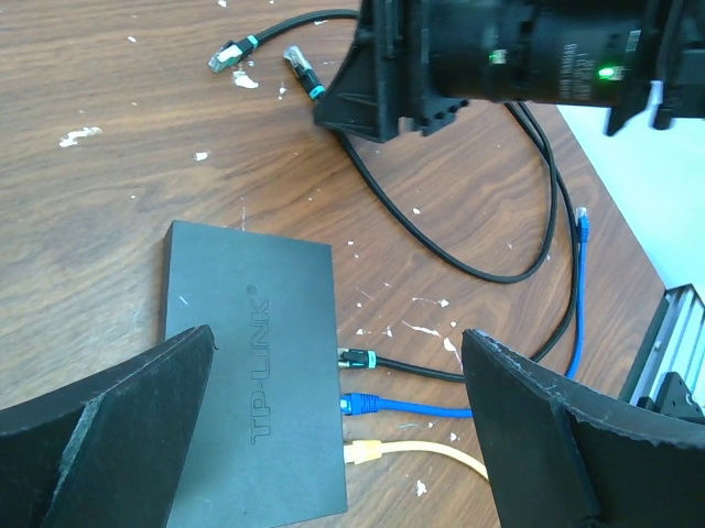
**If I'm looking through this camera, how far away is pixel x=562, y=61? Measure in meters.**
0.216 m or so.

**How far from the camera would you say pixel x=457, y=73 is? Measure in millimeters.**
Looks like 248 mm.

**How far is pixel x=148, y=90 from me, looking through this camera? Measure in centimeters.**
Approximately 27.5 cm.

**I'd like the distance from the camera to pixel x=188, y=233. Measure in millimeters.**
Roughly 235 mm from the viewpoint.

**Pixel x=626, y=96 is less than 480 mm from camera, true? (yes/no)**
Yes.

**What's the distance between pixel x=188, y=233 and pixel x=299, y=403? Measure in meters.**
I'd say 0.112 m.

